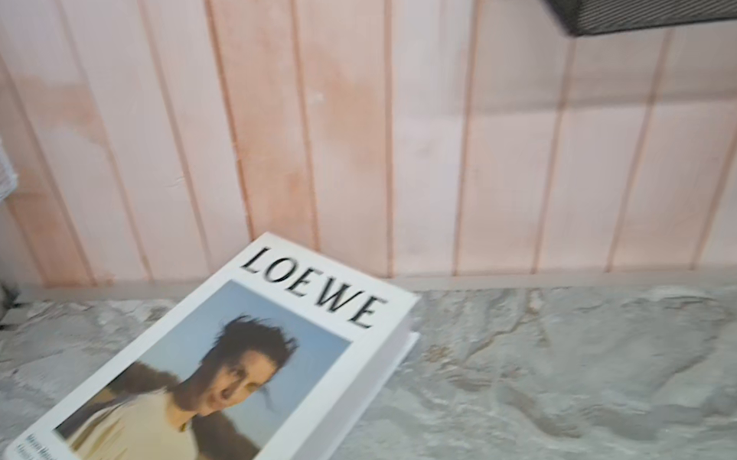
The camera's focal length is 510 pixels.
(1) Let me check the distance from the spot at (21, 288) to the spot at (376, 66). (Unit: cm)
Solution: 44 cm
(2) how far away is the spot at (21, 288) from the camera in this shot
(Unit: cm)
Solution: 53 cm
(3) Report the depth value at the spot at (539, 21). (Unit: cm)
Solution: 40 cm
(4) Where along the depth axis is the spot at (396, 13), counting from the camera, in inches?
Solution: 16 in
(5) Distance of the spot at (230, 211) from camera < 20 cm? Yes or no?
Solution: no
